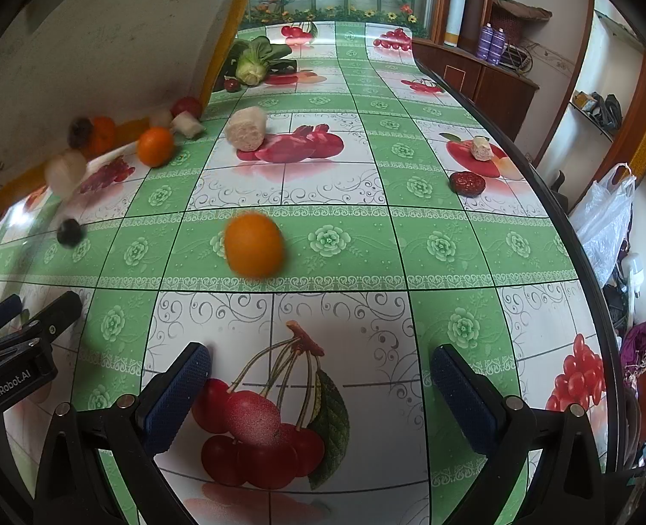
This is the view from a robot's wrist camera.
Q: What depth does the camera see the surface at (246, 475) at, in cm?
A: 7.8 cm
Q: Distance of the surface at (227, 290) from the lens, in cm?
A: 12.6 cm
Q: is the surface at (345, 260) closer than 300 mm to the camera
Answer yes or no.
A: yes
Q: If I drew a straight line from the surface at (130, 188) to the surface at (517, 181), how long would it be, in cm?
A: 34.4 cm
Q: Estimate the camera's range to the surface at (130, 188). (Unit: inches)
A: 6.9 in
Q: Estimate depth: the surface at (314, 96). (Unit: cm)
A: 26.2 cm
